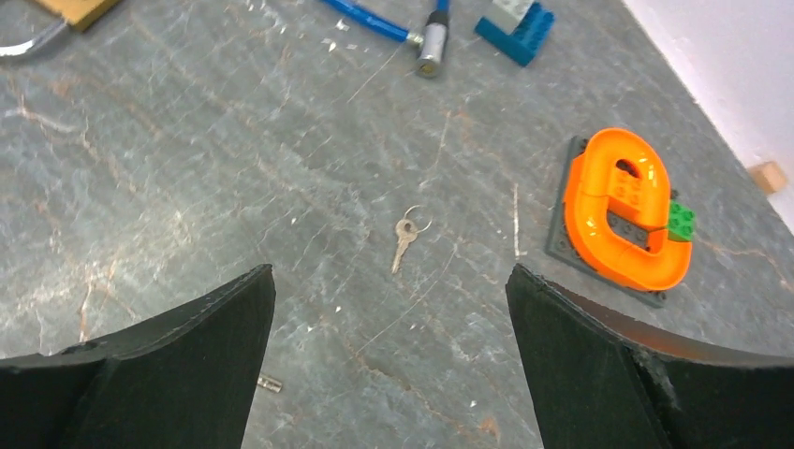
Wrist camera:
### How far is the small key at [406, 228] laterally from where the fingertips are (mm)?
right: 11 mm

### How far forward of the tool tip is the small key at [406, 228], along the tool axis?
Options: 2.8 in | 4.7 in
4.7 in

